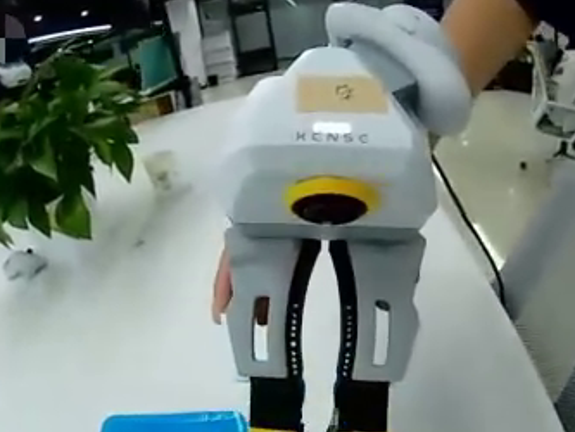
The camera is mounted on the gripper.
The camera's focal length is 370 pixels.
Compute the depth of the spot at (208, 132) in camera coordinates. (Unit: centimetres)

112.5 centimetres, roughly.

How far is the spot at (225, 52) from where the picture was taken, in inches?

The camera is 231.2 inches from the spot at (225, 52).

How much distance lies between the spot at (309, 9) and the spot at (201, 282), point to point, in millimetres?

About 6154 millimetres, straight-line.

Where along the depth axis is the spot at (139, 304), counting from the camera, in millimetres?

About 434 millimetres from the camera.

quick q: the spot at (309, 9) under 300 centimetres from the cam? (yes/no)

No.

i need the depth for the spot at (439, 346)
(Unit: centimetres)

That's 29.5 centimetres.

